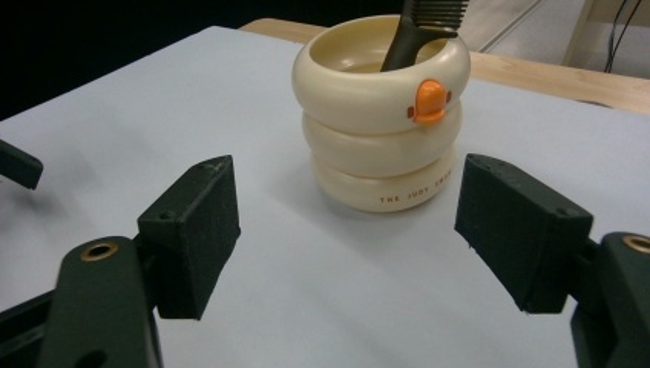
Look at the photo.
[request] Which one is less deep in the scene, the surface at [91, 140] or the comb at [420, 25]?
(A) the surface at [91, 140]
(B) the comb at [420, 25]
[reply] B
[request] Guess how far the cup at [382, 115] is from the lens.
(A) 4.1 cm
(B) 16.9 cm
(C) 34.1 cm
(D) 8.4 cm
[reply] B
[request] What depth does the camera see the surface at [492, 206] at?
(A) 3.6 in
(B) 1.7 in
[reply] A
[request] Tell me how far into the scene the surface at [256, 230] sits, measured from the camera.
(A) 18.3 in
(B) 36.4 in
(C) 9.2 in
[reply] C
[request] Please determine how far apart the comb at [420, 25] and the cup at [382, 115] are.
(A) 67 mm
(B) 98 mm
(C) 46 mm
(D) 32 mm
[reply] A
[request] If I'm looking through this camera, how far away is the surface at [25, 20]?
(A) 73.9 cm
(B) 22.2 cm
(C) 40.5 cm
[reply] A
